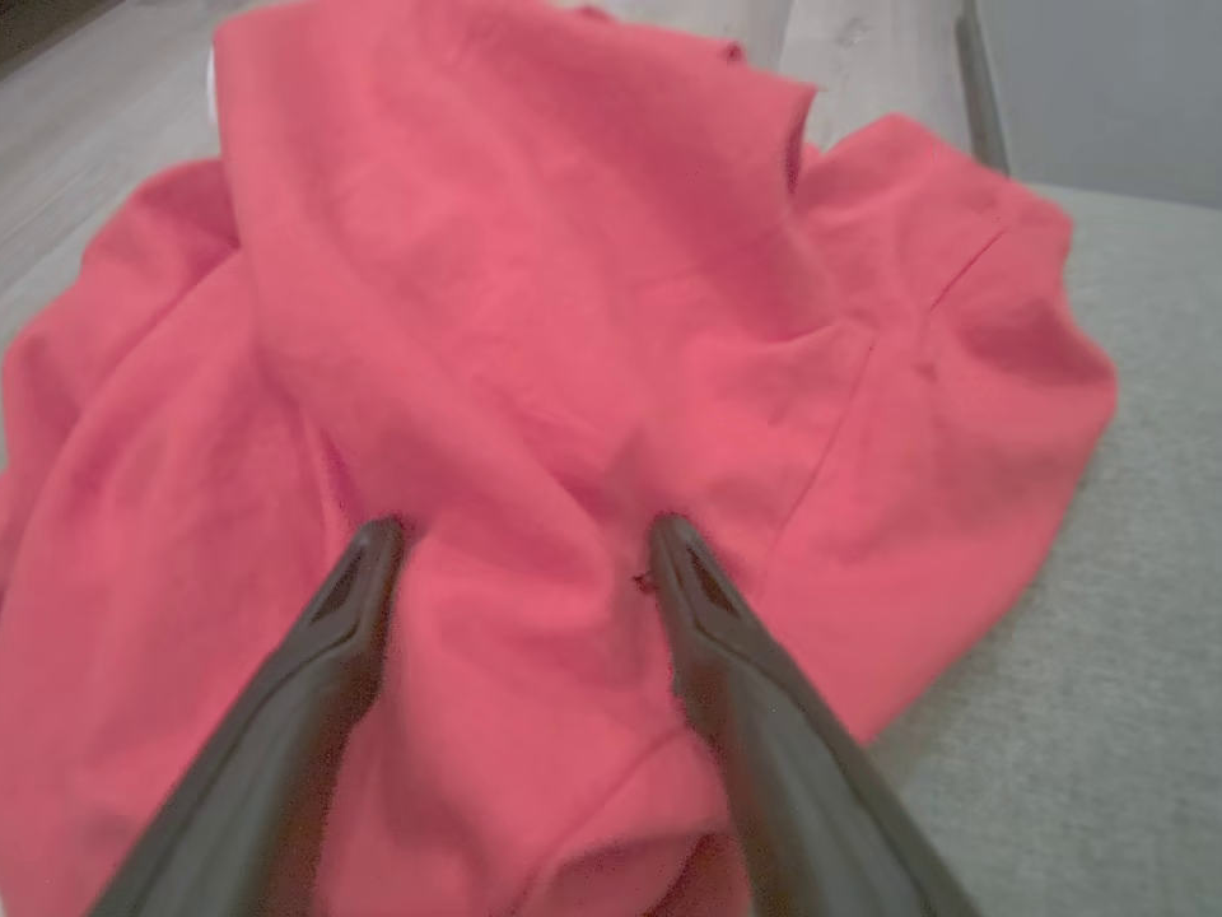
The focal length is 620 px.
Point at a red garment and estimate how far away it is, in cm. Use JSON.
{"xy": [525, 319], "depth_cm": 11.4}
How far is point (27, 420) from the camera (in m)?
0.125
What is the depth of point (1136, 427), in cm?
15.1
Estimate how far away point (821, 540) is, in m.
0.112
